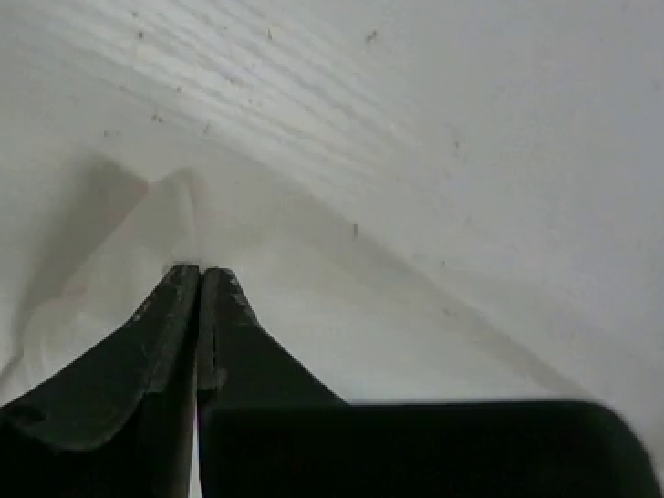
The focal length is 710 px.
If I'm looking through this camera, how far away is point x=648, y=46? 305 millimeters
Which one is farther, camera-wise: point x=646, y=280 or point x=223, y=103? Point x=646, y=280
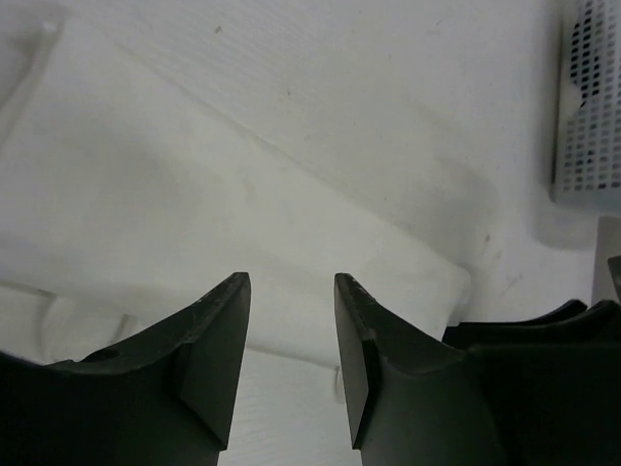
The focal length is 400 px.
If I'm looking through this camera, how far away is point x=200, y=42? 212 millimeters
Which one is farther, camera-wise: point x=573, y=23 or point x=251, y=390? Point x=573, y=23
